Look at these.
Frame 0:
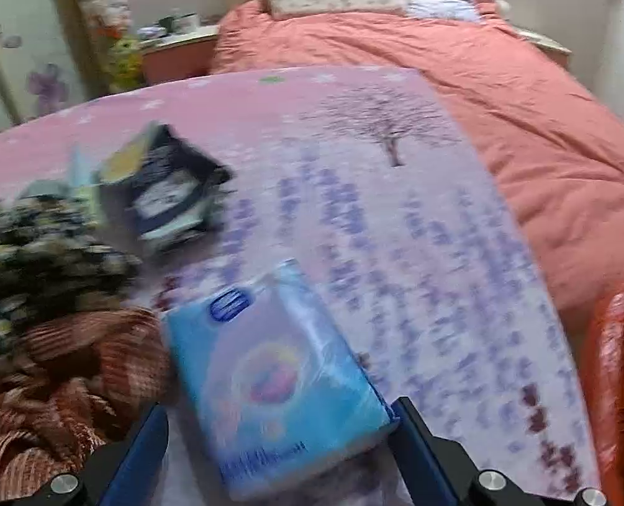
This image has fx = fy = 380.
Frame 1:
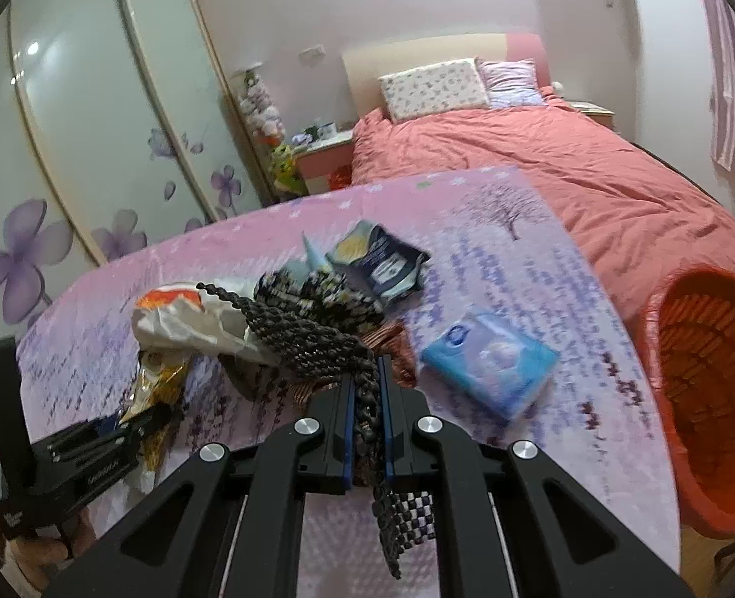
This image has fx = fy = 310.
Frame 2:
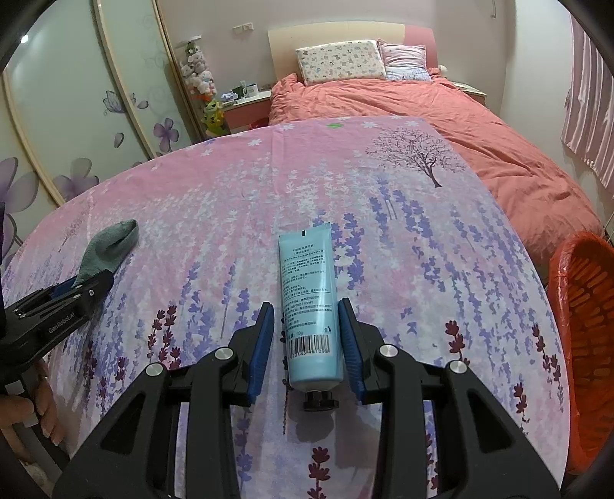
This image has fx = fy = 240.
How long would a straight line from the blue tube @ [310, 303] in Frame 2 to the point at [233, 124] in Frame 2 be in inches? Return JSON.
{"value_in": 79.8}
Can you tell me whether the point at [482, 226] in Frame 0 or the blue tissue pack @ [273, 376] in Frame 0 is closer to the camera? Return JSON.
{"value": "blue tissue pack @ [273, 376] in Frame 0"}
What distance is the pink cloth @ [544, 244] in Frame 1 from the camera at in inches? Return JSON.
{"value_in": 10.1}
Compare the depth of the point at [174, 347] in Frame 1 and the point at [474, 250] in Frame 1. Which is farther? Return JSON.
{"value": "point at [474, 250] in Frame 1"}
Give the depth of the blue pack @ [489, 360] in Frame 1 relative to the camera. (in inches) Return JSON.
{"value_in": 6.6}
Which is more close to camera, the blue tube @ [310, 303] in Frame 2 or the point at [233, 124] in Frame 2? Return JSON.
{"value": "blue tube @ [310, 303] in Frame 2"}
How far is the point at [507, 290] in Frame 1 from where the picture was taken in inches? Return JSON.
{"value_in": 9.1}
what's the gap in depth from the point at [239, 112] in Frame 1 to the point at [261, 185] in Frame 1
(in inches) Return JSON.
{"value_in": 15.7}
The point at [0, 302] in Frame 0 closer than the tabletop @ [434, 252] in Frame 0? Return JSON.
{"value": true}
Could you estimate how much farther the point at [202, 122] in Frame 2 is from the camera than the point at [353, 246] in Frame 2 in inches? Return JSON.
{"value_in": 66.7}
